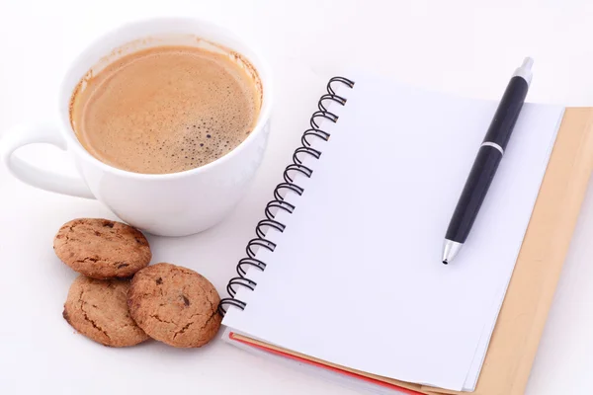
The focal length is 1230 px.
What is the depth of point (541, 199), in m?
0.669
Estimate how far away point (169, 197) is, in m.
0.640
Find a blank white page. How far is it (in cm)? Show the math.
Pixel: (395, 239)
Opposite edges: (318, 357), (490, 103)
Size in the image = sqrt((490 - 318)^2 + (357 - 103)^2) = 307 px
Physical size ≈ 16.6 cm
Distance from the camera = focal length * physical size / size in the image = 1230 * 16.6 / 307 = 66.5 cm
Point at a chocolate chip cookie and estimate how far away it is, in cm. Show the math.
Pixel: (102, 248)
Opposite edges: (53, 240), (151, 256)
Size in the image = sqrt((151 - 53)^2 + (256 - 240)^2) = 99 px
Physical size ≈ 5.2 cm
Distance from the camera = focal length * physical size / size in the image = 1230 * 5.2 / 99 = 64.6 cm
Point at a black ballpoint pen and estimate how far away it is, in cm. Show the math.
Pixel: (486, 160)
Opposite edges: (445, 263), (530, 57)
Size in the image = sqrt((530 - 445)^2 + (263 - 57)^2) = 223 px
Physical size ≈ 12.3 cm
Distance from the camera = focal length * physical size / size in the image = 1230 * 12.3 / 223 = 67.8 cm
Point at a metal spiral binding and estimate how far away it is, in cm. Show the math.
Pixel: (280, 196)
Opposite edges: (222, 314), (343, 77)
Size in the image = sqrt((343 - 222)^2 + (314 - 77)^2) = 266 px
Physical size ≈ 15.0 cm
Distance from the camera = focal length * physical size / size in the image = 1230 * 15.0 / 266 = 69.4 cm
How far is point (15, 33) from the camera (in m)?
0.794
